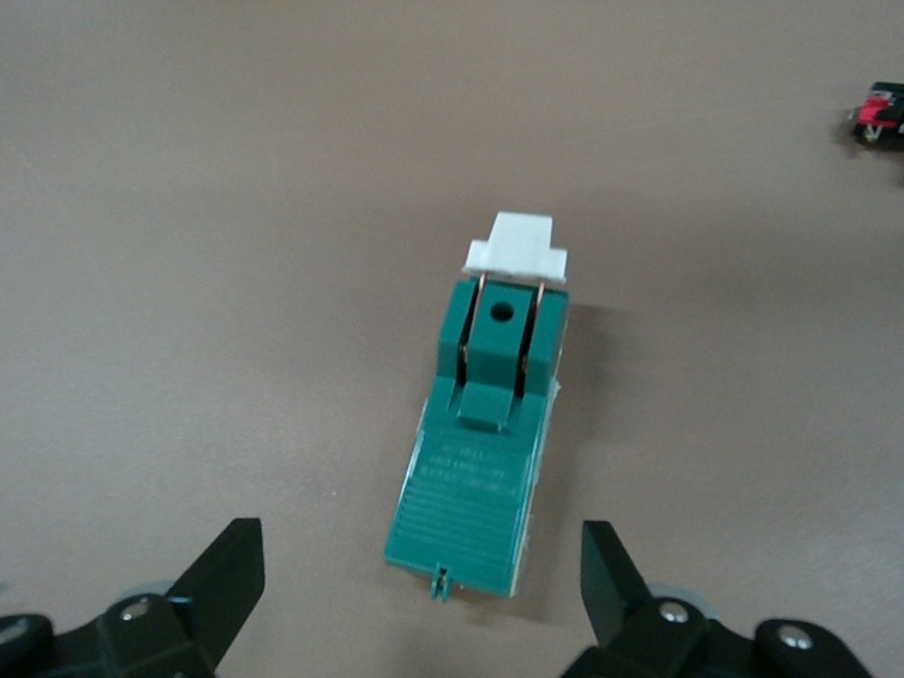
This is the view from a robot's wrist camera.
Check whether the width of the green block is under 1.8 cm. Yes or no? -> no
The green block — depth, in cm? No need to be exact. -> about 19 cm
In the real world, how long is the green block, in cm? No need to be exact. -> about 14 cm
